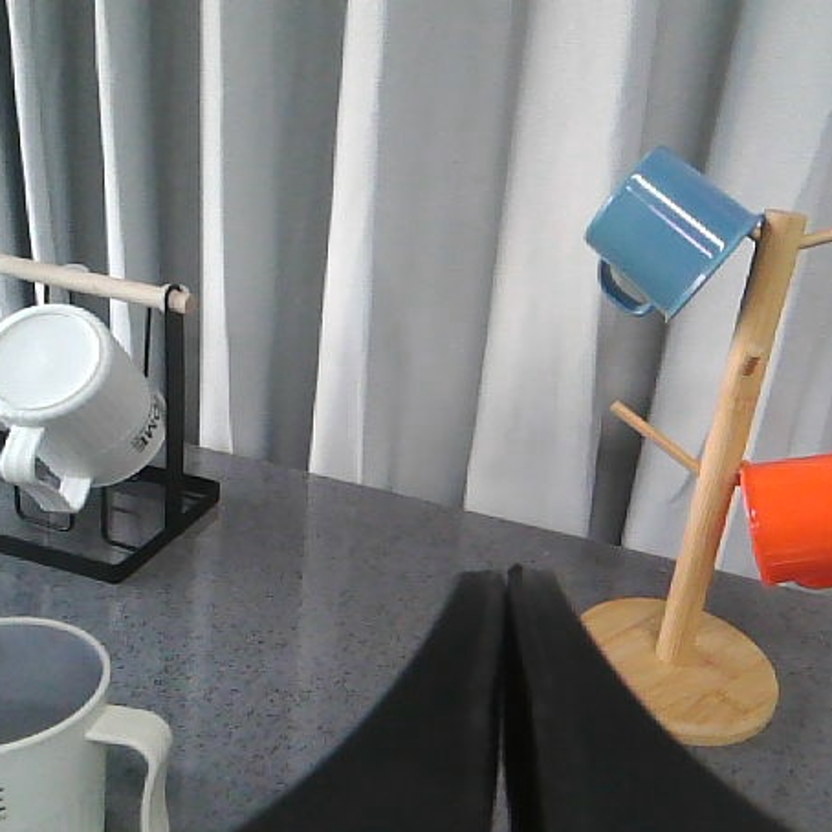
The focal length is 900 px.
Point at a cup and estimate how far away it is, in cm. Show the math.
Position in the image: (667, 228)
Endpoints: (607, 296), (709, 181)
Size in the image = √((709 - 607)² + (296 - 181)²) = 154 px
Real size ≈ 8.6 cm
Depth = focal length × real size / size in the image = 900 × 8.6 / 154 = 50.3 cm
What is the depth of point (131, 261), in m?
0.748
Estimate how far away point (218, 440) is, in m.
0.776
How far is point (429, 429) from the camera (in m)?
0.749
